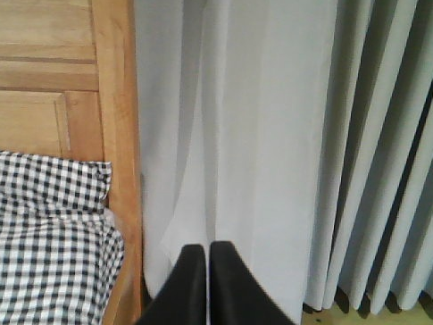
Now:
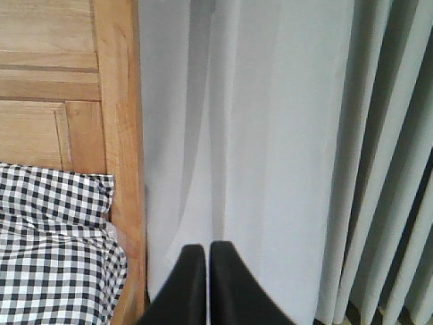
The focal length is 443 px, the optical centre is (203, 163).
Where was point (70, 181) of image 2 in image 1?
[69, 168]
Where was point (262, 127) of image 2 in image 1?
[252, 117]
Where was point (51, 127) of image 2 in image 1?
[51, 116]
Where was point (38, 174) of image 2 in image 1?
[39, 162]
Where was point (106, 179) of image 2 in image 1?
[104, 167]
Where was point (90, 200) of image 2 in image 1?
[89, 186]
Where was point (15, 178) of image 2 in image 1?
[17, 165]
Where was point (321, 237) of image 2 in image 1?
[310, 222]
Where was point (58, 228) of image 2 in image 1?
[58, 212]
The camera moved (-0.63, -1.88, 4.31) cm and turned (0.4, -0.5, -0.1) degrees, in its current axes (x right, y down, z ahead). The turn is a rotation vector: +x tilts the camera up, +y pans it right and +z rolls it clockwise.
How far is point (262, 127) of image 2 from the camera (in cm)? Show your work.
Match in image 1: (252, 117)
Lens distortion: small
With the camera's turn undone = (252, 117) rotated by (-0.4, 0.5, 0.1) degrees = (256, 120)
Disparity in y = 120 - 127 = -7 px, too small to triangulate
Estimated depth ≈ 90.6 cm
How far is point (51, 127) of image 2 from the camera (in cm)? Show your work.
Match in image 1: (51, 116)
Lens distortion: small
With the camera's turn undone = (51, 116) rotated by (-0.4, 0.5, 0.1) degrees = (55, 119)
Disparity in y = 119 - 127 = -8 px, too small to triangulate
Estimated depth ≈ 81.8 cm
